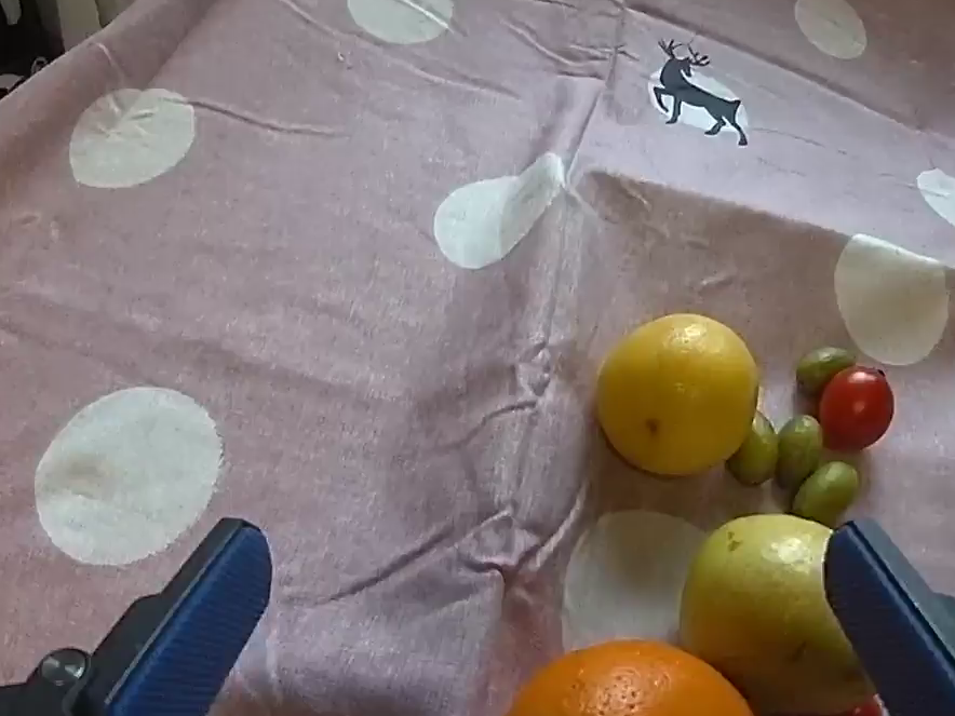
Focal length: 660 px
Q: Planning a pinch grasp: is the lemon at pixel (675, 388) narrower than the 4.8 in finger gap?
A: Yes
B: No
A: A
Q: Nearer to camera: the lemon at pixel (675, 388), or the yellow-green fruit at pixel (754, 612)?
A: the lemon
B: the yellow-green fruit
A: B
